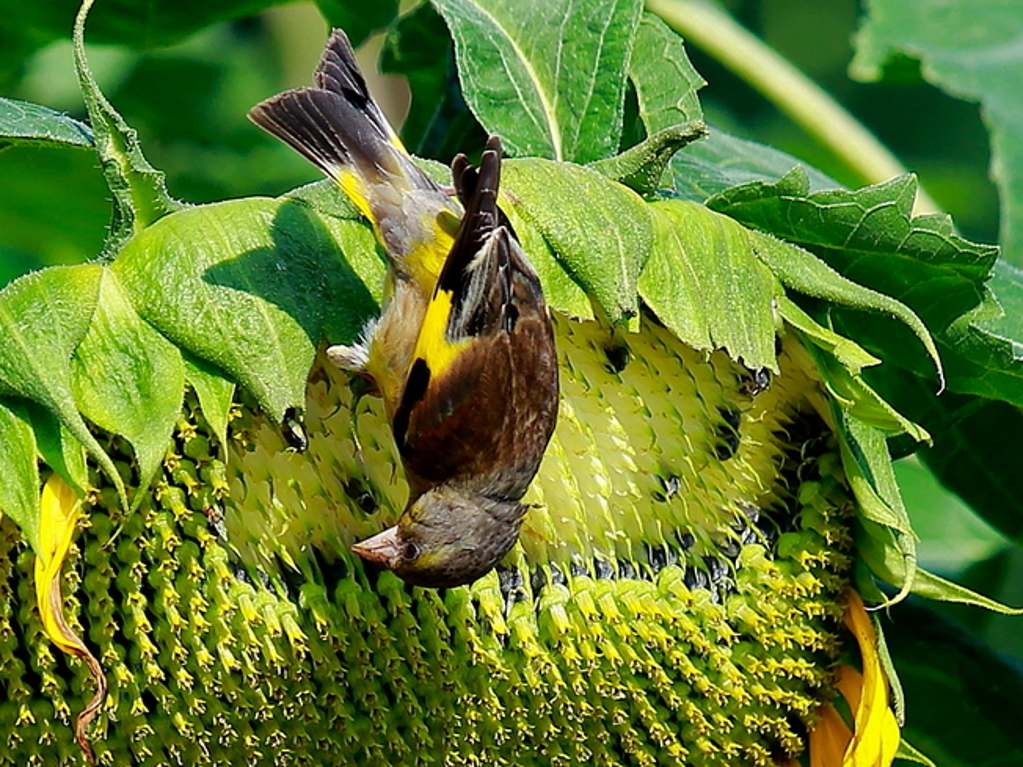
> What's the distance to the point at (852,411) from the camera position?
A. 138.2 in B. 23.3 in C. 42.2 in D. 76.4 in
B.
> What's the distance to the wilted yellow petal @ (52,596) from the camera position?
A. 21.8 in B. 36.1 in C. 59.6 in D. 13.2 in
A.
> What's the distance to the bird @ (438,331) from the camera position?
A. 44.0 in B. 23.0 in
B.
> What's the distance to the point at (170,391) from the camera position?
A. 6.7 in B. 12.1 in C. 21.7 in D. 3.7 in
C.
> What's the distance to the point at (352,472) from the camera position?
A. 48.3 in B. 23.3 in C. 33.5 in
B.
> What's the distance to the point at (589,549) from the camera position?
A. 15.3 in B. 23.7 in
B.
